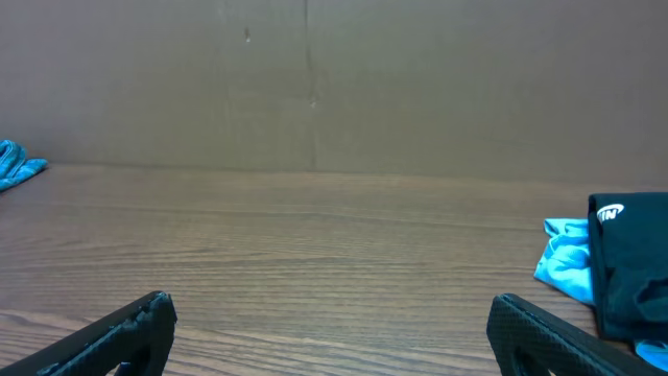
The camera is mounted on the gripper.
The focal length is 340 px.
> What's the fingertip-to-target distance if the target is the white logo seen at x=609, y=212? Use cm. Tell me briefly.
Approximately 38.9 centimetres.
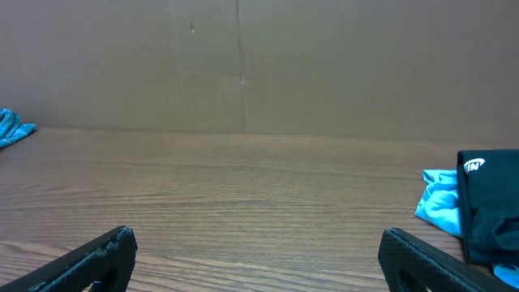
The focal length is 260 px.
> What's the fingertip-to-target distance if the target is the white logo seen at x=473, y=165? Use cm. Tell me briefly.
Approximately 38.9 centimetres.
